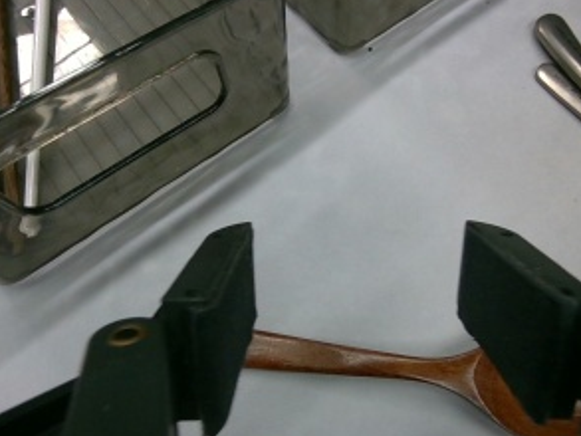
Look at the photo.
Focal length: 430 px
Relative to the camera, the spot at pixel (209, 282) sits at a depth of 77 mm.
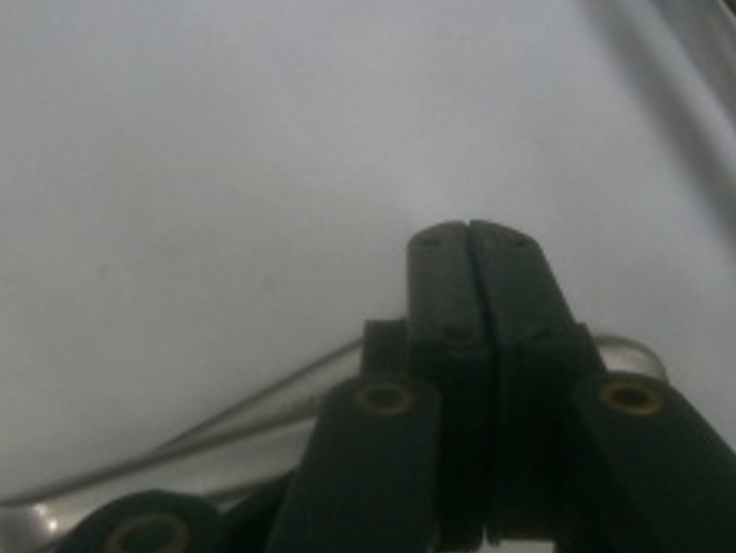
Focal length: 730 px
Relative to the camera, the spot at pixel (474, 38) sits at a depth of 132 mm.
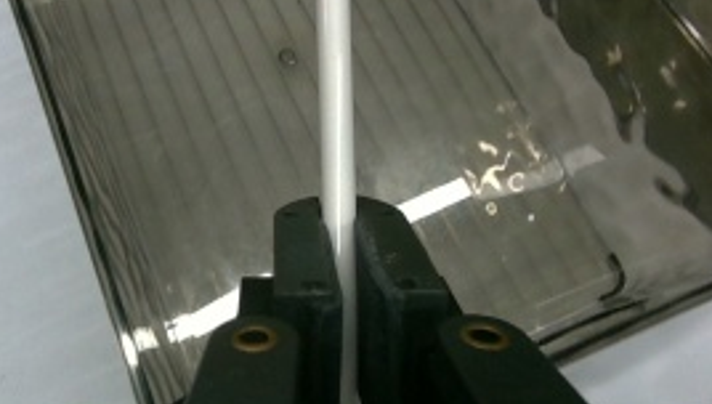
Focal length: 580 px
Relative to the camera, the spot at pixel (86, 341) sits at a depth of 180 mm.
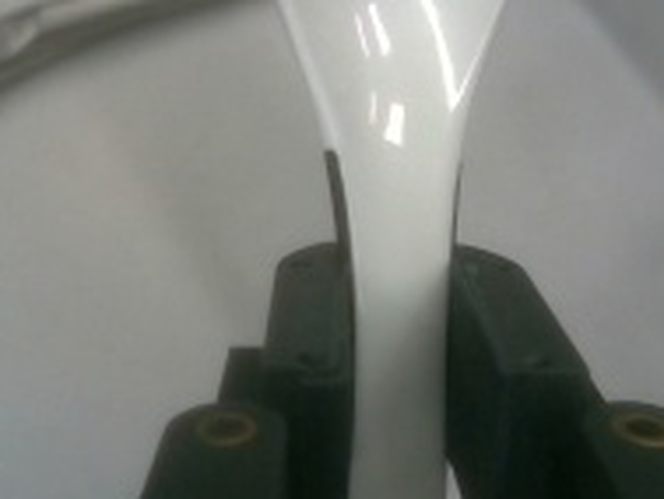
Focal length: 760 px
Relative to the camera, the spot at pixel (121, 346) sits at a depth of 192 mm.
